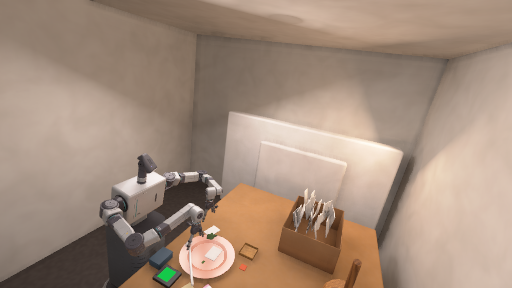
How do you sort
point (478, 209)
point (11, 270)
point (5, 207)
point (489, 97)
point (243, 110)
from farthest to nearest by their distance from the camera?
point (243, 110), point (11, 270), point (5, 207), point (489, 97), point (478, 209)

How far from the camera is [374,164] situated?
8.791 feet

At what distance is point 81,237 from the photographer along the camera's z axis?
265.7 cm

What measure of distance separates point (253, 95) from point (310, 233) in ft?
7.031

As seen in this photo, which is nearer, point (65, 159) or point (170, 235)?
point (65, 159)

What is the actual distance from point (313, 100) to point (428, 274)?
7.220ft

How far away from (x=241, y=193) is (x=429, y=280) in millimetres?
1884

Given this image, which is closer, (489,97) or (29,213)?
(489,97)

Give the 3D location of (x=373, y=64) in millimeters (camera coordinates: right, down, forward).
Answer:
(1445, -978, 2707)

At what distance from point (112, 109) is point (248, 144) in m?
1.788

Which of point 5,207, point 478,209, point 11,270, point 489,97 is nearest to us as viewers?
point 478,209

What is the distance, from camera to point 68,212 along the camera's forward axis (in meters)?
2.453

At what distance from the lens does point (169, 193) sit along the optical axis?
376.4 cm

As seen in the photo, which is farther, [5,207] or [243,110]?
[243,110]

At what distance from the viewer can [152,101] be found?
10.212 ft

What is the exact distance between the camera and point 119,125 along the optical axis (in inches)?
108.16

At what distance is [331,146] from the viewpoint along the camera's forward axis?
2.833m

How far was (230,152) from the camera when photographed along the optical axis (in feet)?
11.424

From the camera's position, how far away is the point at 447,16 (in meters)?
1.158

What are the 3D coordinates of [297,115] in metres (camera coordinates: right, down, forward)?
(0.610, -0.419, 3.236)

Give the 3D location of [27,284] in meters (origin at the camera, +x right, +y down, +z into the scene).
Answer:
(-2.149, 1.321, 2.070)

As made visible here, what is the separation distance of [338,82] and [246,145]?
1.550 meters

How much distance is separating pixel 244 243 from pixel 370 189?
176.5 cm
